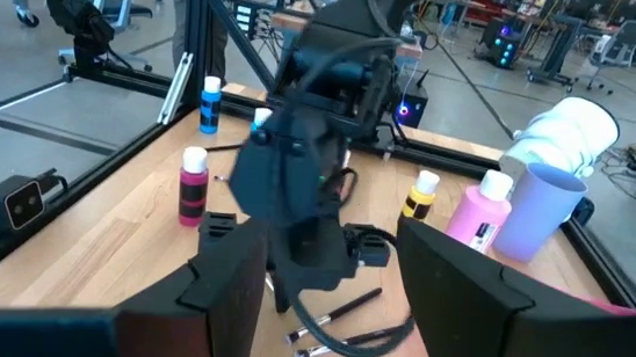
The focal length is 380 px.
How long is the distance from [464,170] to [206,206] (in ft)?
1.675

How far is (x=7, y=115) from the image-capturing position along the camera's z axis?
83.09 inches

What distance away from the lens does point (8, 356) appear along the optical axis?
34 mm

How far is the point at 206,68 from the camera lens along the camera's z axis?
736mm

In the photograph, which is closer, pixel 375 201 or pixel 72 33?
pixel 375 201

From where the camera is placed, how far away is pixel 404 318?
0.426 meters

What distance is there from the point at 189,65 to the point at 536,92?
5.331 metres

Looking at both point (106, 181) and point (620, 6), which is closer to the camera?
point (106, 181)

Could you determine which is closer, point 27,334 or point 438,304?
point 27,334

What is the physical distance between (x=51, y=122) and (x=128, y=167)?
2.071 metres

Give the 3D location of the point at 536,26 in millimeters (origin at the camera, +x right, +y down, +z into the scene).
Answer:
(2954, -2065, 5138)

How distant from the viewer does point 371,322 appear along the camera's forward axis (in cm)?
41.1

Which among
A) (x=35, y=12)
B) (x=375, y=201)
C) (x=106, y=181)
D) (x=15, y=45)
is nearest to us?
(x=106, y=181)

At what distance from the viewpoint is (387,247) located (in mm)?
383

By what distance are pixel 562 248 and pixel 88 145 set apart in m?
2.195

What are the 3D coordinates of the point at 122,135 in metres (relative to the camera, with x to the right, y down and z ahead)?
(-1.166, -0.260, 2.180)

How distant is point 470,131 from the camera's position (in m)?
3.321

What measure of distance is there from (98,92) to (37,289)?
2694mm

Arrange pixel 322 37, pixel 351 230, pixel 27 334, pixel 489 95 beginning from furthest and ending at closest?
pixel 489 95 > pixel 351 230 > pixel 322 37 > pixel 27 334

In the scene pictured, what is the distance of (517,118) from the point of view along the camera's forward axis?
385.5cm

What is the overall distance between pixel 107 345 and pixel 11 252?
0.471 meters

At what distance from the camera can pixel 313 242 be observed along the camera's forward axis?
307mm

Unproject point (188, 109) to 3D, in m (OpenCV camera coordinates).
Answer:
(-0.264, -0.141, 0.752)
